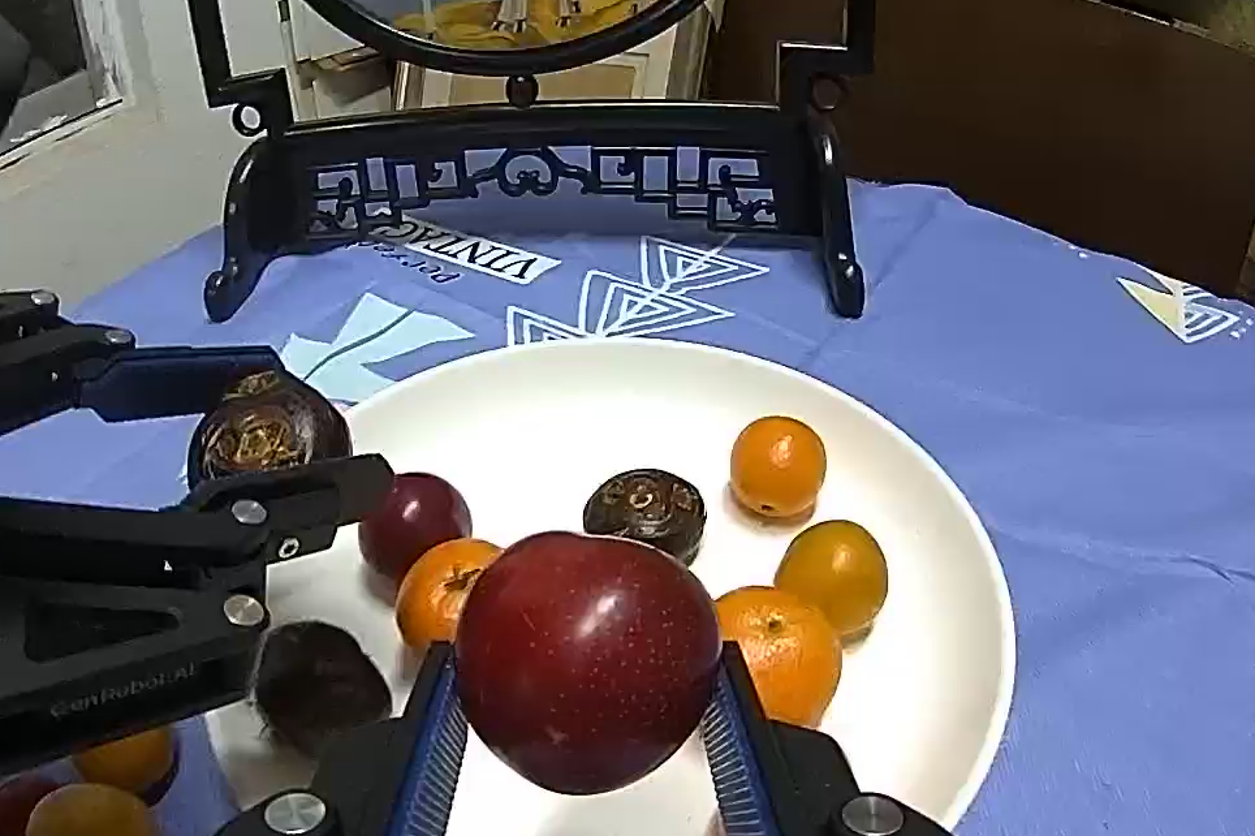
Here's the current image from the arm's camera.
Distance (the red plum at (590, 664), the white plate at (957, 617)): 18.0 centimetres
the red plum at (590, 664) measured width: 3.5 centimetres
